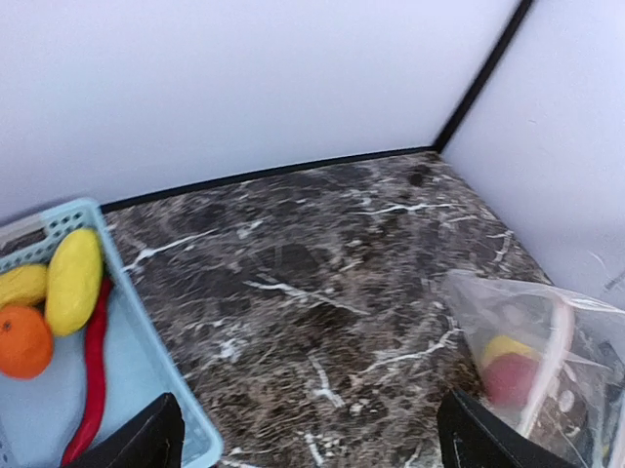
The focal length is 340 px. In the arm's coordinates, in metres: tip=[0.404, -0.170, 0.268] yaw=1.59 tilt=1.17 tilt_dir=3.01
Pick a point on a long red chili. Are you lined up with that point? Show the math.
Long red chili: at (83, 438)
Spot straight below the gripper: (228, 455)
Gap right in the image ≈ -0.140 m
Gap up in the image ≈ -0.012 m (as if seen from straight overhead; perspective puts the point's pixel above the landing spot)
Image right, in the arm's axes = (cos(yaw), sin(yaw)) = (cos(1.59), sin(1.59)) = (-0.019, 1.000)
Image up, in the arm's axes = (-sin(yaw), cos(yaw)) = (-1.000, -0.019)
Move = gap right × image right + gap up × image up = -0.140 × (-0.019, 1.000) + (-0.012) × (-1.000, -0.019) = (0.015, -0.140) m
Goal = tip + move = (0.404, -0.170) + (0.015, -0.140) = (0.419, -0.310) m
Distance to move = √(0.015² + (-0.140)²) = 0.141 m
Lined up (within 0.02 m)? 0.141 ≥ 0.02, so no
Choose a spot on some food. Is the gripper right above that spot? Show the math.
Food: at (74, 272)
Spot straight below the gripper: (228, 455)
Gap right in the image ≈ -0.178 m
Gap up in the image ≈ 0.135 m
Image right, in the arm's axes = (cos(yaw), sin(yaw)) = (cos(1.59), sin(1.59)) = (-0.019, 1.000)
Image up, in the arm's axes = (-sin(yaw), cos(yaw)) = (-1.000, -0.019)
Move = gap right × image right + gap up × image up = -0.178 × (-0.019, 1.000) + 0.135 × (-1.000, -0.019) = (-0.132, -0.181) m
Goal = tip + move = (0.404, -0.170) + (-0.132, -0.181) = (0.272, -0.351) m
Distance to move = √((-0.132)² + (-0.181)²) = 0.224 m
Lined up (within 0.02 m)? 0.224 ≥ 0.02, so no
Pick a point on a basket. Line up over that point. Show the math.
Basket: at (42, 409)
Spot straight below the gripper: (228, 455)
Gap right in the image ≈ -0.197 m
Gap up in the image ≈ 0.005 m
Image right, in the arm's axes = (cos(yaw), sin(yaw)) = (cos(1.59), sin(1.59)) = (-0.019, 1.000)
Image up, in the arm's axes = (-sin(yaw), cos(yaw)) = (-1.000, -0.019)
Move = gap right × image right + gap up × image up = -0.197 × (-0.019, 1.000) + 0.005 × (-1.000, -0.019) = (-0.001, -0.197) m
Goal = tip + move = (0.404, -0.170) + (-0.001, -0.197) = (0.403, -0.367) m
Distance to move = √((-0.001)² + (-0.197)²) = 0.197 m
Lined up before moving (within 0.02 m)? 0.197 ≥ 0.02, so no
